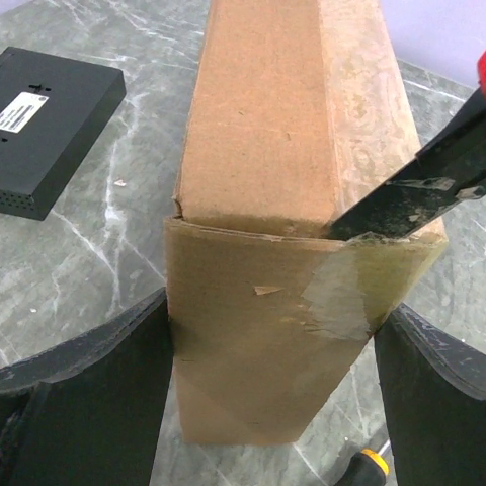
Operator: Moving at the same steady speed straight from the camera, which could the gripper reach last, the white label at (27,103) or the screwdriver at (365,460)?
Robot: The white label.
Operator: Which way, left or right in the image, would the screwdriver at (365,460) be shoved if the white label at (27,103) were pushed straight into it?
Robot: Right.
Operator: Suppose a sound pulse were emitted from the camera. Which would it hit sooner, the screwdriver at (365,460) or the white label at (27,103)?
Robot: The screwdriver.
Operator: If the photo were cut vertically halfway between the white label at (27,103) and the screwdriver at (365,460), would the white label at (27,103) be on the right or left piece?
Robot: Left.
